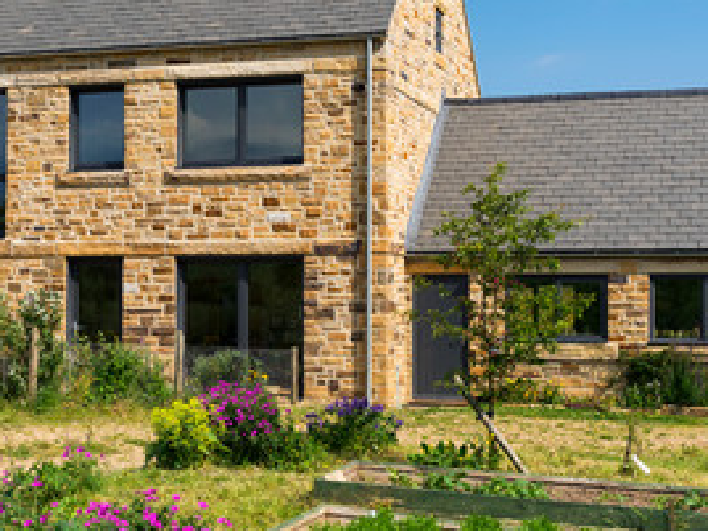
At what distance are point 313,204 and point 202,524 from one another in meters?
12.9

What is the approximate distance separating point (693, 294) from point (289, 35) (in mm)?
7820

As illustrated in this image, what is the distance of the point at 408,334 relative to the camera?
19.9m

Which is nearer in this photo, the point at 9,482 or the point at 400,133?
the point at 9,482

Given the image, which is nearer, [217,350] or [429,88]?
[217,350]

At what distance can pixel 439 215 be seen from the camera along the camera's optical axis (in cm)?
2045

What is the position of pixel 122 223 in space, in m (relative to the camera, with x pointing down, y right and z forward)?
(-0.72, -3.89, 19.10)

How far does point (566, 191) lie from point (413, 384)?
435 cm

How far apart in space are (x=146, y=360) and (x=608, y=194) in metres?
8.56

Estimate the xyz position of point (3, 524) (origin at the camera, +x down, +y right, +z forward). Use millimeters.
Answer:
(1399, -1875, 6001)

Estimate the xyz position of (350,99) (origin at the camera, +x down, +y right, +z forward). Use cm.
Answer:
(-265, -9, 1856)

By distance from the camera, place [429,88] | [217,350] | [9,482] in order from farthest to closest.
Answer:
[429,88] → [217,350] → [9,482]

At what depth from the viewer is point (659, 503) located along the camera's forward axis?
9.45 meters

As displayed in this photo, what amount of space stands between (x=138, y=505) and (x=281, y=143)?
43.9 feet

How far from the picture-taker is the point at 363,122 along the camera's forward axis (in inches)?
729

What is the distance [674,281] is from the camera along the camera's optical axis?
19947 mm

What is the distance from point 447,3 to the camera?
23.2 metres

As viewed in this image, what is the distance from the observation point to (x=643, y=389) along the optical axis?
63.6 feet

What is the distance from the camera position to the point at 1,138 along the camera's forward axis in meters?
19.7

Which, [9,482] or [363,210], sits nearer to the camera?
[9,482]

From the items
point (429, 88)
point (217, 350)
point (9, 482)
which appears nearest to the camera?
point (9, 482)

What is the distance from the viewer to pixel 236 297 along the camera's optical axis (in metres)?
19.1

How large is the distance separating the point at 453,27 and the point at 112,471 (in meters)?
15.0
